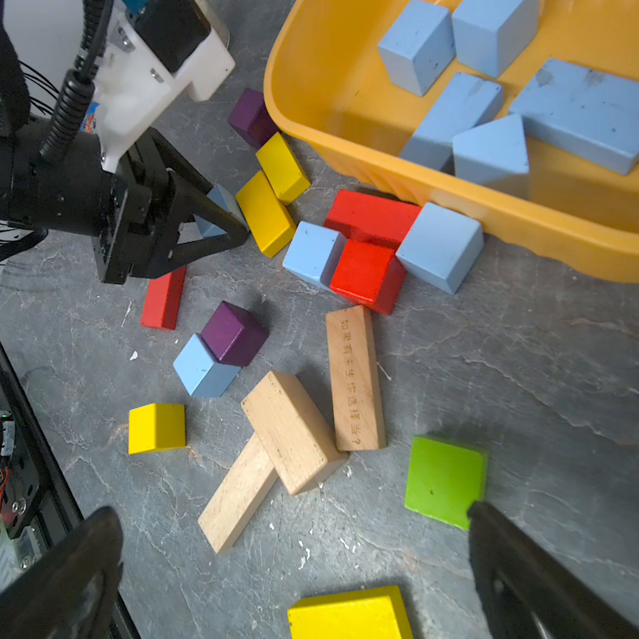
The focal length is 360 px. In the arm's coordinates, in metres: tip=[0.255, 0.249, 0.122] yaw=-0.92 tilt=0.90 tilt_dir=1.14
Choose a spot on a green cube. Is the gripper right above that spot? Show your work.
Green cube: at (448, 467)
Going straight down, the gripper lands at: (404, 479)
Offset right in the image ≈ 0.027 m
Offset up in the image ≈ 0.009 m
Image right, in the arm's axes = (cos(yaw), sin(yaw)) = (cos(-0.92), sin(-0.92)) = (0.606, -0.796)
Image up, in the arm's axes = (-sin(yaw), cos(yaw)) = (0.796, 0.606)
Move = offset right * image right + offset up * image up = 0.027 * (0.606, -0.796) + 0.009 * (0.796, 0.606) = (0.024, -0.016) m
Goal = tip + move = (0.255, 0.249) + (0.024, -0.016) = (0.279, 0.233) m
Distance to move = sqrt(0.024^2 + (-0.016)^2) = 0.029 m
Lined up (within 0.02 m)? 0.029 >= 0.02, so no
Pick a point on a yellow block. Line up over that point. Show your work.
Yellow block: at (352, 615)
Going straight down, the gripper lands at: (404, 479)
Offset right in the image ≈ -0.027 m
Offset up in the image ≈ -0.059 m
Image right, in the arm's axes = (cos(yaw), sin(yaw)) = (cos(-0.92), sin(-0.92)) = (0.606, -0.796)
Image up, in the arm's axes = (-sin(yaw), cos(yaw)) = (0.796, 0.606)
Move = offset right * image right + offset up * image up = -0.027 * (0.606, -0.796) + (-0.059) * (0.796, 0.606) = (-0.063, -0.014) m
Goal = tip + move = (0.255, 0.249) + (-0.063, -0.014) = (0.192, 0.235) m
Distance to move = sqrt((-0.063)^2 + (-0.014)^2) = 0.065 m
Lined up before moving (within 0.02 m)? 0.065 >= 0.02, so no
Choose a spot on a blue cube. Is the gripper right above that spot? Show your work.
Blue cube: at (444, 243)
Going straight down, the gripper lands at: (404, 479)
Offset right in the image ≈ 0.036 m
Offset up in the image ≈ 0.106 m
Image right, in the arm's axes = (cos(yaw), sin(yaw)) = (cos(-0.92), sin(-0.92)) = (0.606, -0.796)
Image up, in the arm's axes = (-sin(yaw), cos(yaw)) = (0.796, 0.606)
Move = offset right * image right + offset up * image up = 0.036 * (0.606, -0.796) + 0.106 * (0.796, 0.606) = (0.106, 0.036) m
Goal = tip + move = (0.255, 0.249) + (0.106, 0.036) = (0.361, 0.285) m
Distance to move = sqrt(0.106^2 + 0.036^2) = 0.112 m
Lined up (within 0.02 m)? 0.112 >= 0.02, so no
